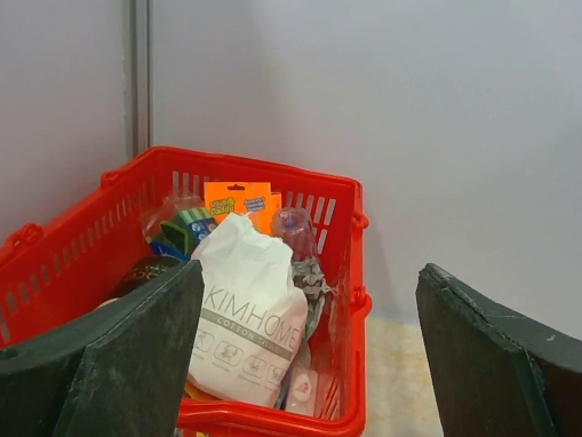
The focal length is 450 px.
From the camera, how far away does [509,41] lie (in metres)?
0.560

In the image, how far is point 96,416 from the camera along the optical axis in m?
0.079

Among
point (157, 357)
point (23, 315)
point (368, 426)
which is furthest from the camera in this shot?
point (368, 426)

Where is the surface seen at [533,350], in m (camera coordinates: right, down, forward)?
(0.042, 0.023, 0.076)

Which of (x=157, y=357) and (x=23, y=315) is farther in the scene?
(x=23, y=315)

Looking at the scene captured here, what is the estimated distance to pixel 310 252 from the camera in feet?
1.994

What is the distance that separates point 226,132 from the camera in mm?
675

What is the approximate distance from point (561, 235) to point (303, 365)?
18.19 inches

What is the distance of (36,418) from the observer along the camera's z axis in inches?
2.46

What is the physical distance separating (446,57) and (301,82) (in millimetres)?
198

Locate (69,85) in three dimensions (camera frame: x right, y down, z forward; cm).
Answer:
(-25.8, -15.5, 52.4)

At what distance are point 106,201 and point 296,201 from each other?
26.2cm

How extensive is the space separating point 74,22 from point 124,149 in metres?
0.203

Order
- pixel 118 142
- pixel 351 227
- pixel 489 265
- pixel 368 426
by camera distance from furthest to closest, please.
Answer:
pixel 489 265 > pixel 118 142 > pixel 368 426 > pixel 351 227

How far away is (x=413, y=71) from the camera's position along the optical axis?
23.44 inches

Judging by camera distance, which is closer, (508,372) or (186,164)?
(508,372)

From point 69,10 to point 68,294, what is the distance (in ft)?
1.020

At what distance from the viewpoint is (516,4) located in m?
0.540

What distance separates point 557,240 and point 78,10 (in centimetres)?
72.0

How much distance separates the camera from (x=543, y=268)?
2.258ft

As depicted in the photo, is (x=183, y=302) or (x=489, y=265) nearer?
(x=183, y=302)

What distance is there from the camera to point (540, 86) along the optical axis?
577 mm

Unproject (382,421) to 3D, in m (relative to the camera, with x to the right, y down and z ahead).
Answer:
(0.117, 0.259, 0.565)
